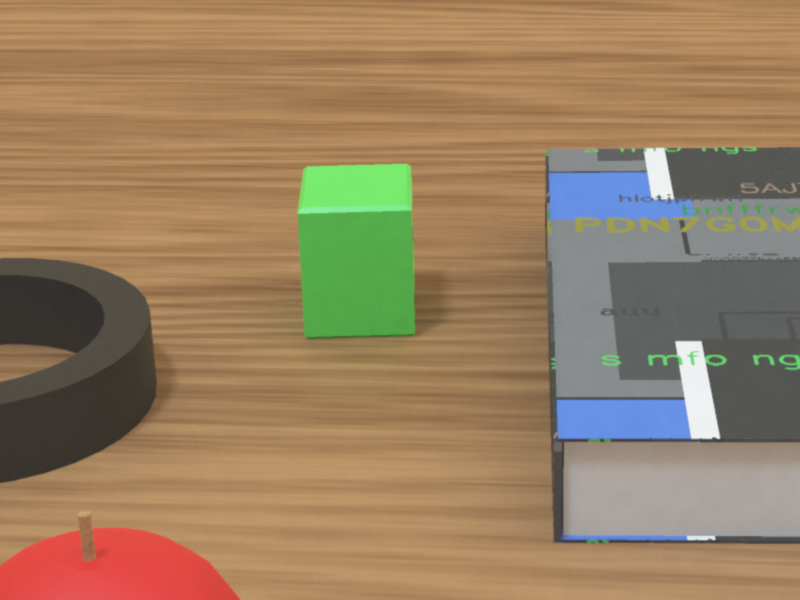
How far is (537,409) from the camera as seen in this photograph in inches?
21.65

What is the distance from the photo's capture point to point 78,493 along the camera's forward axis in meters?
0.51

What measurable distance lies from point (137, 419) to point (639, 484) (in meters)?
0.15

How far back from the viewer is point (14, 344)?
0.60 m

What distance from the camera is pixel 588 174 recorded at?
0.64 m

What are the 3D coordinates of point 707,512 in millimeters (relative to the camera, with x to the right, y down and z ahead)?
(78, 54, 481)

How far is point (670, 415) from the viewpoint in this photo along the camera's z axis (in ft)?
1.58

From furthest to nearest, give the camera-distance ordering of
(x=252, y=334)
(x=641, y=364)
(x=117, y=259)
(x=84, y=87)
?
1. (x=84, y=87)
2. (x=117, y=259)
3. (x=252, y=334)
4. (x=641, y=364)

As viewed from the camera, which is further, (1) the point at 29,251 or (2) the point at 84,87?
(2) the point at 84,87

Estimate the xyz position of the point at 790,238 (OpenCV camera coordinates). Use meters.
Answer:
(0.119, -0.019, 0.581)

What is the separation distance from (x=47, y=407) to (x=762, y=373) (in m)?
0.19

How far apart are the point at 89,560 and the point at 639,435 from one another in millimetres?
156

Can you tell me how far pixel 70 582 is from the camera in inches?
14.50

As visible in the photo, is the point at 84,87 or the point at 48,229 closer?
the point at 48,229

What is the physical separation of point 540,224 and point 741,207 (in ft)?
0.30

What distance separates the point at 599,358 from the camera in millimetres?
511

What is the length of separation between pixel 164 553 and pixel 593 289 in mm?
207

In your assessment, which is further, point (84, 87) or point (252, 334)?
point (84, 87)

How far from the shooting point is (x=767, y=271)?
559mm

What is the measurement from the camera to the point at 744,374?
19.69 inches

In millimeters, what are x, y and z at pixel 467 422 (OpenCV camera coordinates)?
(19, 35, 544)

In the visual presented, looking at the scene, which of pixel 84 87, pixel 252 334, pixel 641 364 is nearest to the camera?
pixel 641 364

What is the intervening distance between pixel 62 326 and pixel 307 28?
13.65 inches
